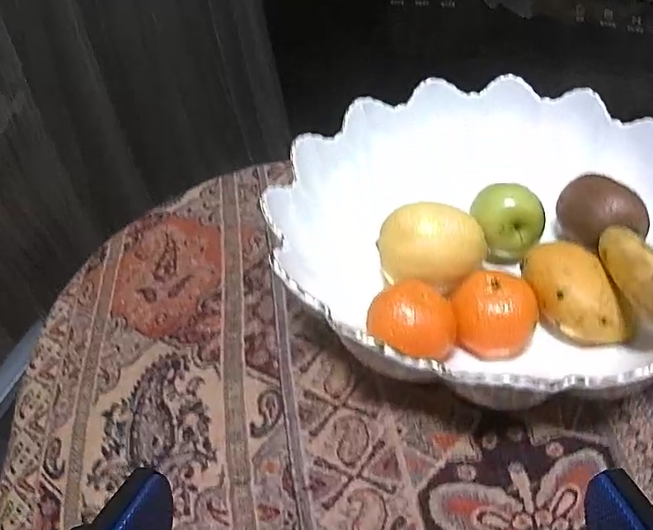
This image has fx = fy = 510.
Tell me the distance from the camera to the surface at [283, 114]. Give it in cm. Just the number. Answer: 67.5
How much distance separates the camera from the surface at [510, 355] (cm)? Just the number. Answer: 25.2
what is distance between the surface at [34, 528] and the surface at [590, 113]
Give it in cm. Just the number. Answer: 47.1
